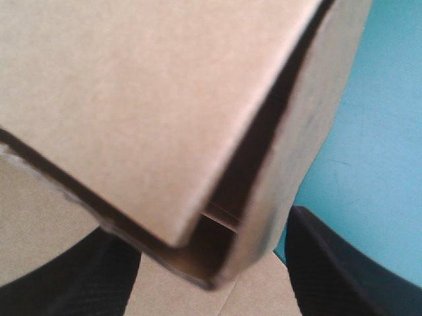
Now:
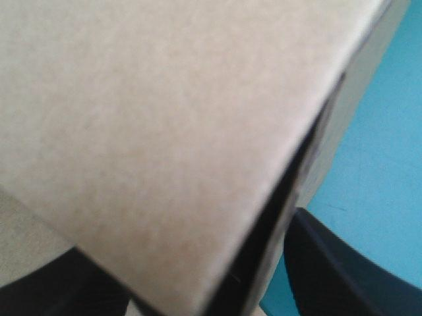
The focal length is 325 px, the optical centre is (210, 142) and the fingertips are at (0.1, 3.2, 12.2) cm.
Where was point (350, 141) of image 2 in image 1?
[352, 99]
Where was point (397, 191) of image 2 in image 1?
[398, 145]
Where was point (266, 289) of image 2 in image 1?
[277, 239]
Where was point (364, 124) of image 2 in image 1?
[366, 82]
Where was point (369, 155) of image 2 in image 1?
[371, 113]
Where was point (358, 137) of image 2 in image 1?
[360, 95]
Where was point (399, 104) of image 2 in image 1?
[401, 62]
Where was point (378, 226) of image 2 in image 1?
[380, 178]
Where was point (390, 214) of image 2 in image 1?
[391, 167]
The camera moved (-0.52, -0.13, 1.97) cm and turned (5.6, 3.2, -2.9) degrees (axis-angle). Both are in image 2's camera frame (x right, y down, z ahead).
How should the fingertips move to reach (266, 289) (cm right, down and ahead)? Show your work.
Same point in image 1: (277, 239)
Lens distortion: small, but the shift is too small to rely on once the turn is undone
Depth by eye ≈ 20.7 cm
Right of the camera = (x - centre x) × depth / focal length = (266 - 210) × 20.7 / 325 = 3.6 cm
Down from the camera = (y - centre y) × depth / focal length = (289 - 142) × 20.7 / 325 = 9.4 cm
From the fingertips = (right, down, depth) - fingertips = (3.6, 9.4, 20.7) - (0.1, 3.2, 12.2) = (3.5, 6.2, 8.5) cm
Is that point where the fingertips would close? no
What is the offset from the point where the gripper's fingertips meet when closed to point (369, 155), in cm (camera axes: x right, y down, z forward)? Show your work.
Same point in image 1: (371, 113)
Lens distortion: small
Corrected for the turn = (371, 113) rotated by (-5.6, -3.2, 2.9) degrees = (349, 153)
Shift in x = 349 - 369 = -20 px
Pixels from centre = 349 - 210 = 139 px
Depth = (focal length × move right - pixels from centre × move ahead) / shift = (325 × (-0.52) - 139 × 1.97) / (-20) = (-169 - 273.83) / (-20) = -442.83 / (-20) = 22.1 cm
Right of the camera = (x - centre x) × depth / focal length = (369 - 210) × 22.1 / 325 = 10.8 cm
Down from the camera = (y - centre y) × depth / focal length = (155 - 142) × 22.1 / 325 = 0.9 cm
From the fingertips = (right, down, depth) - fingertips = (10.8, 0.9, 22.1) - (0.1, 3.2, 12.2) = (10.7, -2.3, 9.9) cm
Is that point where the fingertips would close? no
